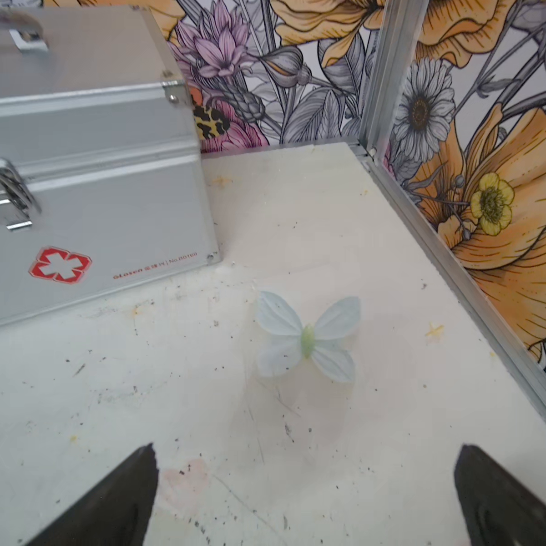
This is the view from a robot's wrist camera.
Q: Distance between end-effector fingertips and the silver metal case at pixel (21, 189)?
[A] 490 mm
[B] 231 mm
A: B
